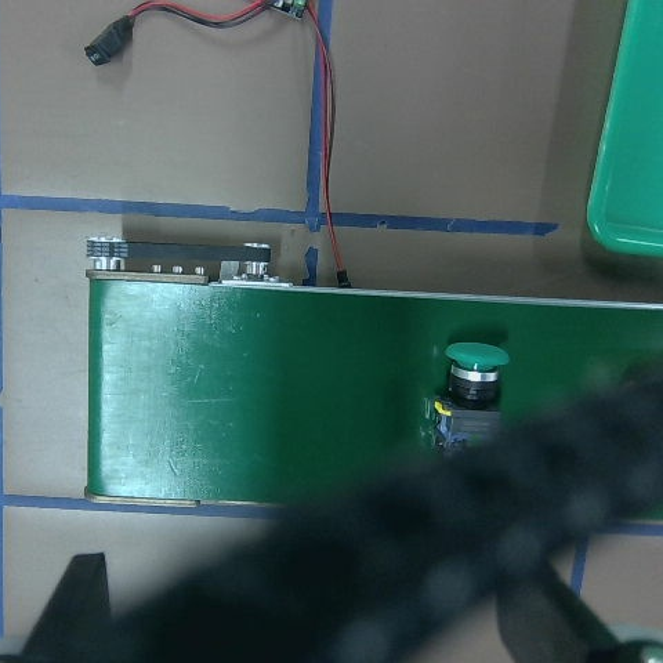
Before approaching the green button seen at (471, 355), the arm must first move 5.1 inches right and 0.6 inches up.
